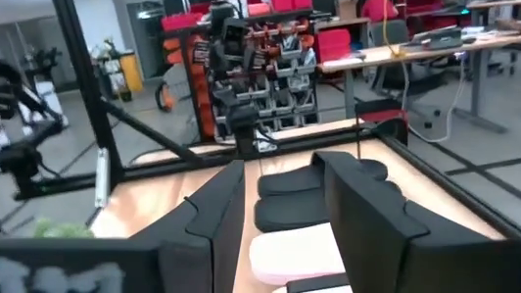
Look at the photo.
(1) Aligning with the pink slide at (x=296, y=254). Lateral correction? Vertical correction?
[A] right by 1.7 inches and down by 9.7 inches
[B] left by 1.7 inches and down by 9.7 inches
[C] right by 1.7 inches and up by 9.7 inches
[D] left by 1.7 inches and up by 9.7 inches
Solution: A
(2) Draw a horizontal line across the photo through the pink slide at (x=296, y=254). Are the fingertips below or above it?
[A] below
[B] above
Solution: B
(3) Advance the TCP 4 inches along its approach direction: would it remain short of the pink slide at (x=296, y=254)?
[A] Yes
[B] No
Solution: A
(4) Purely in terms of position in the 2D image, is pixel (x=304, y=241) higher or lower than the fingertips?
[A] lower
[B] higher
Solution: A
